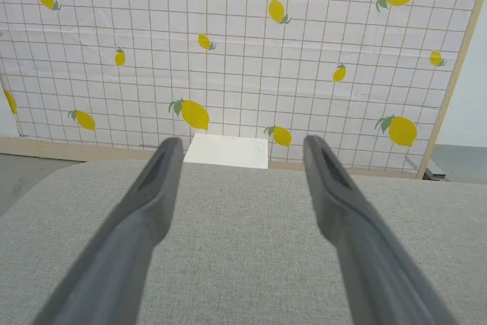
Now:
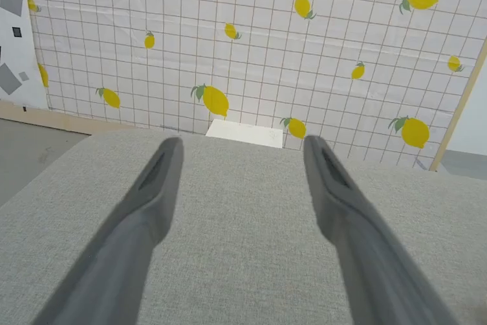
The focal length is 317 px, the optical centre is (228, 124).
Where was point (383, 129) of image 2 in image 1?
[369, 130]
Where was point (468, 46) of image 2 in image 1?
[449, 40]
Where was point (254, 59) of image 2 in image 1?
[231, 68]
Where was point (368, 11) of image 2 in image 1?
[344, 11]
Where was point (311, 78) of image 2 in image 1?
[292, 84]
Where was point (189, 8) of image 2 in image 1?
[158, 21]
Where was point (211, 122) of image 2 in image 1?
[192, 136]
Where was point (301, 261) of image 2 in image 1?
[291, 319]
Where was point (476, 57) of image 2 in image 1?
[458, 50]
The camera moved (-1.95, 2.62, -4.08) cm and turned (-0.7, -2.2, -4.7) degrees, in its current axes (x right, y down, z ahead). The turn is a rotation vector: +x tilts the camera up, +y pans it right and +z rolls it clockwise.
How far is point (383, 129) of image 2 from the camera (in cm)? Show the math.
Match in image 1: (369, 130)
Lens distortion: small
With the camera's turn undone = (369, 130) rotated by (0.7, 2.2, 4.7) degrees = (383, 138)
Parallax in y = 138 - 129 = 9 px, too small to triangulate
Depth ≈ 92.0 cm
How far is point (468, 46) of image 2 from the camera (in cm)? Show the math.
Match in image 1: (449, 40)
Lens distortion: too large to triangulate
Depth ≈ 79.0 cm
